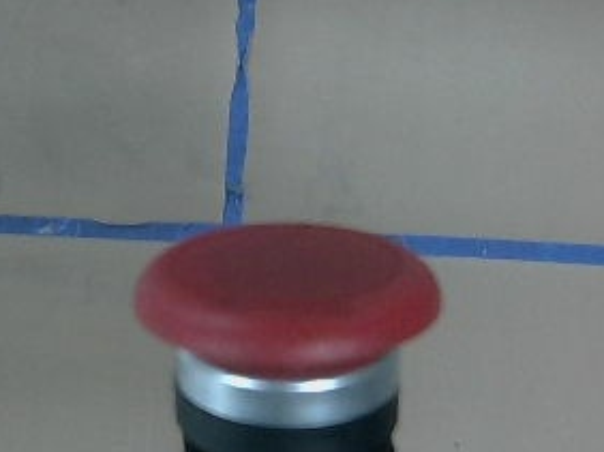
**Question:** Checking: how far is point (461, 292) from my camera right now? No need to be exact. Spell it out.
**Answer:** forty-nine centimetres

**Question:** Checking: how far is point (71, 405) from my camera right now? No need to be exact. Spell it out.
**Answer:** forty-seven centimetres

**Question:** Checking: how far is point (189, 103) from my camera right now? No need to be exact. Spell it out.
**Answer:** fifty centimetres

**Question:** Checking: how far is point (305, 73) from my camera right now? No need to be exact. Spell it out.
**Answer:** fifty centimetres

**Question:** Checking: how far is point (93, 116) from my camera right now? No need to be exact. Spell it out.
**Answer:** forty-nine centimetres

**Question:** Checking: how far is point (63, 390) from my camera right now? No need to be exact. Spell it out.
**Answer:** forty-seven centimetres

